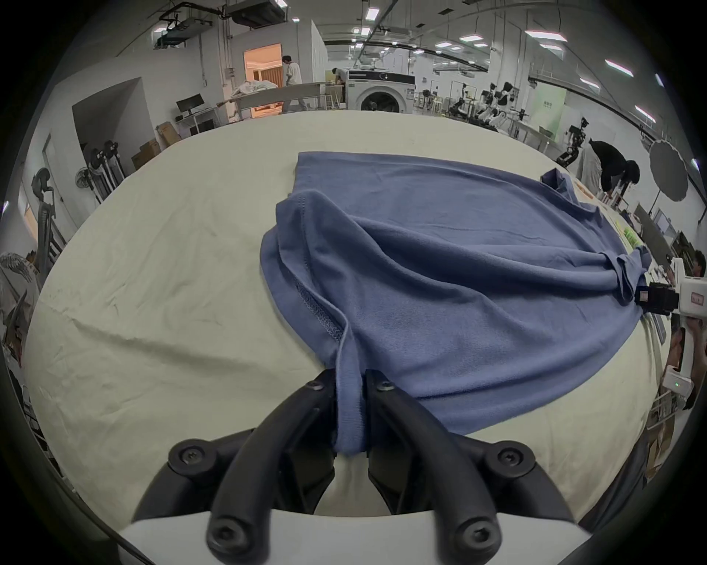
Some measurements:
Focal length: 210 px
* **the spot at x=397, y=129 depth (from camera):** 17.0 inches.
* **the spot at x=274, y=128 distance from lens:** 17.9 inches.
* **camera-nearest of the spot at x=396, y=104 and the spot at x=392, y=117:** The spot at x=392, y=117.
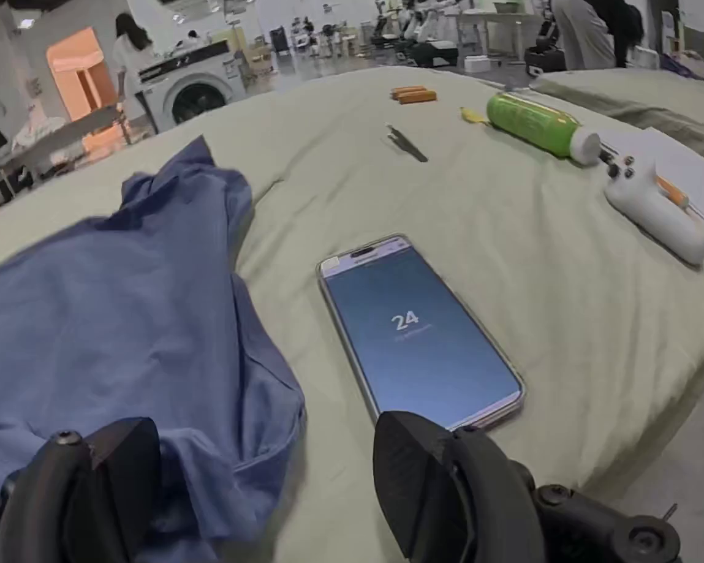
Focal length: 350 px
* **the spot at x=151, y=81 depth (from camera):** 62.6 inches.
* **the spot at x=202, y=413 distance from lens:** 6.2 inches.
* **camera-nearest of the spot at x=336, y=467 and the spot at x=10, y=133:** The spot at x=336, y=467.
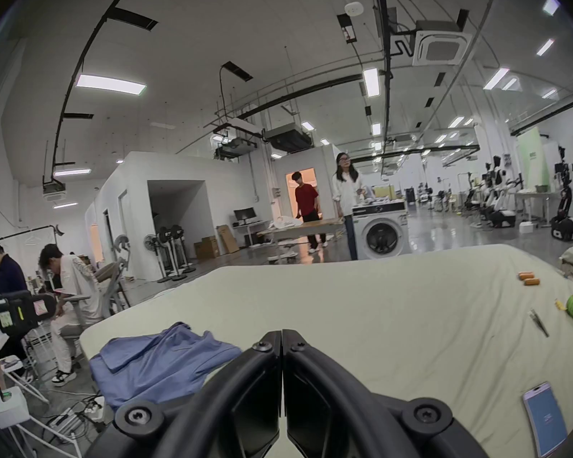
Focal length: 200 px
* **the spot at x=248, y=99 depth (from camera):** 251.0 inches.
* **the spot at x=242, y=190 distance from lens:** 282.9 inches.
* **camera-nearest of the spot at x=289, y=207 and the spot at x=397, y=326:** The spot at x=397, y=326.
